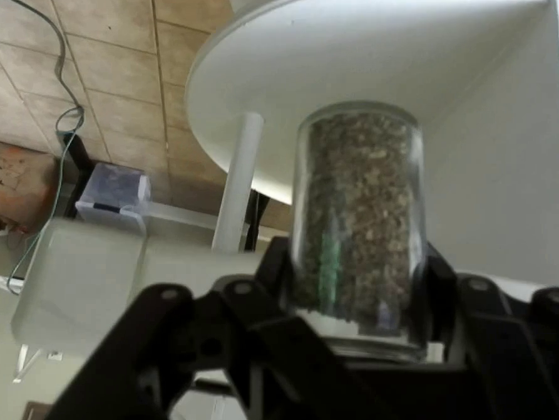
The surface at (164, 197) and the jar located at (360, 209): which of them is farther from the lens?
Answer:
the surface at (164, 197)
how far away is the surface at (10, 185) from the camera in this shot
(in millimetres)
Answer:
2380 millimetres
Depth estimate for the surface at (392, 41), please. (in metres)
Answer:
0.439 metres
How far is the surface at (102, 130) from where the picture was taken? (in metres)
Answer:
2.121 metres
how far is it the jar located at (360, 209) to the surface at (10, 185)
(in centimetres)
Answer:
267.2 centimetres
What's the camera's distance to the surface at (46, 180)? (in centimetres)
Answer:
251.5 centimetres
